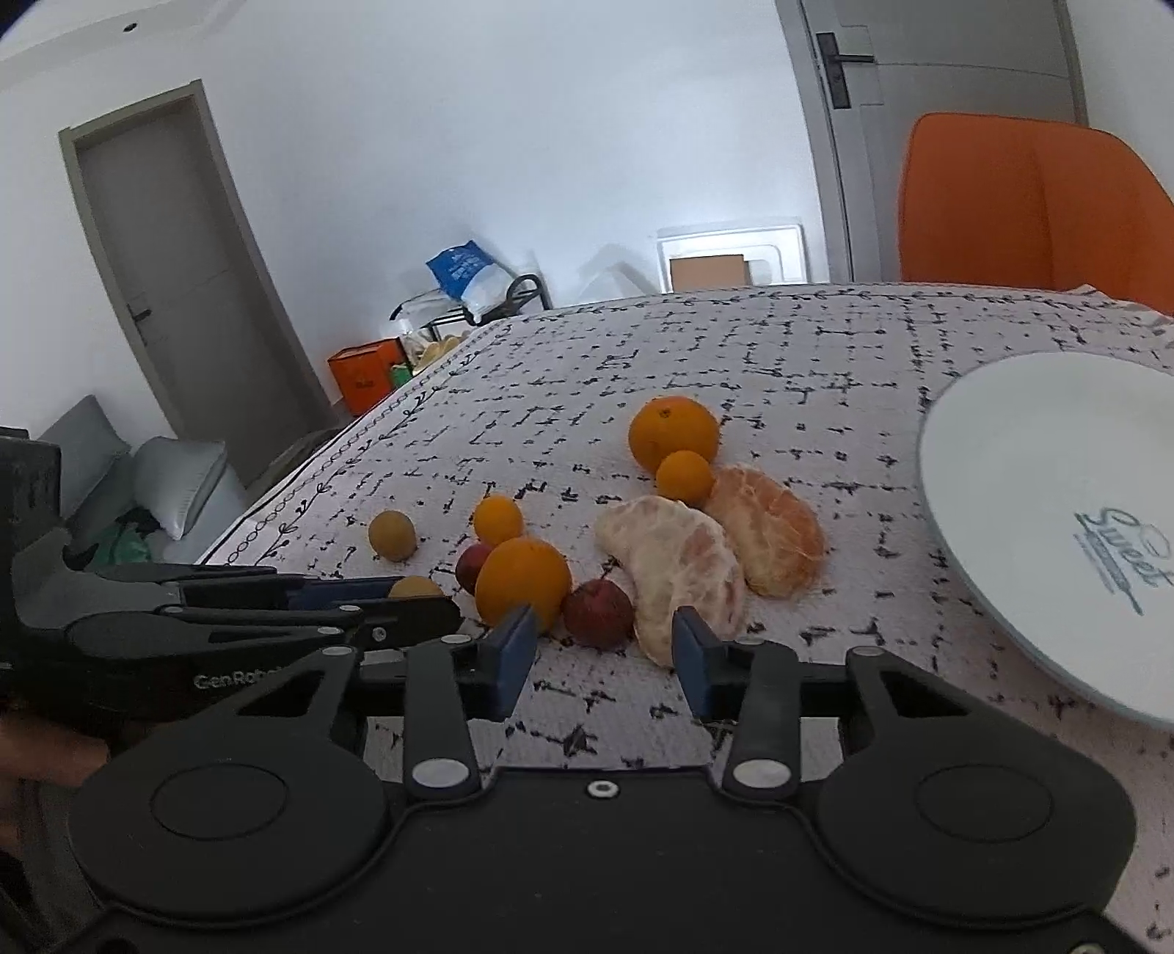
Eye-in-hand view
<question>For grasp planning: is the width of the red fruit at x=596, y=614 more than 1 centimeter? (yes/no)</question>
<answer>Yes</answer>
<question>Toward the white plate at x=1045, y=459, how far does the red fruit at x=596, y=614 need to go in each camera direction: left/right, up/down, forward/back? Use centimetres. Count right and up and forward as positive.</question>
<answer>[+19.8, +5.7, -0.4]</answer>
